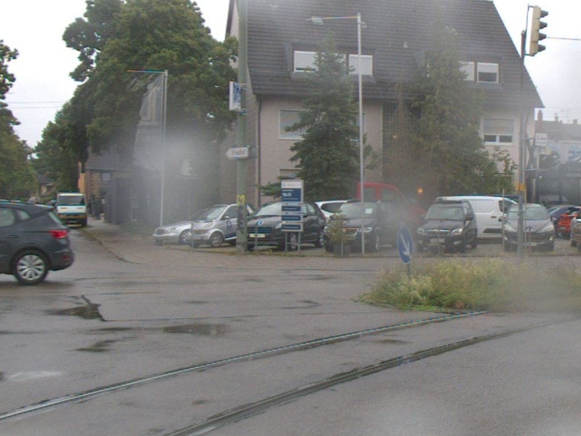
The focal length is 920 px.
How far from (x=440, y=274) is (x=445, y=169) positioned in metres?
31.4

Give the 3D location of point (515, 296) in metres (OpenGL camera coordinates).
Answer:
(3.51, -1.17, -14.08)

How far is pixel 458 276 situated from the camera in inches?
573

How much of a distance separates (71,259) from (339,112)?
1001 inches

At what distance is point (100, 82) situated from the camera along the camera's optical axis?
47850mm

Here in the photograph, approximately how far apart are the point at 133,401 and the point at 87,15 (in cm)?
4500

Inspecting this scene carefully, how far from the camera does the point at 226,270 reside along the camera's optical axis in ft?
71.3

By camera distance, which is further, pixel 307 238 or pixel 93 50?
pixel 93 50

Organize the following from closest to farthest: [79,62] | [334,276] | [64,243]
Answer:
[64,243], [334,276], [79,62]

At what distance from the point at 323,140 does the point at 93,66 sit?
45.6 ft

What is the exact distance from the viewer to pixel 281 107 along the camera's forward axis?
47487mm

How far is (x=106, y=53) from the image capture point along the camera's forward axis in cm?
4513

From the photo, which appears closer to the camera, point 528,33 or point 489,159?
point 528,33

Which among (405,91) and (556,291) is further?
(405,91)

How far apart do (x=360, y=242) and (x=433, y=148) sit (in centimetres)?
1804

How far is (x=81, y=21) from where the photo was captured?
4768 cm

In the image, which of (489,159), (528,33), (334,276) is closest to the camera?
(334,276)

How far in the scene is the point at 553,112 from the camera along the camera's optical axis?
2432 centimetres

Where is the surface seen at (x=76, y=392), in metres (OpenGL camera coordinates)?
(-1.69, -1.32, -7.62)

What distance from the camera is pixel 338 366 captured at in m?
8.57

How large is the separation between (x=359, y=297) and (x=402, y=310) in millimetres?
940

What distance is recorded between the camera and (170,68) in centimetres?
4204

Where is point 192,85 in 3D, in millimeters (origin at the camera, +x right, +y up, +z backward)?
(-4387, 5690, -42015)
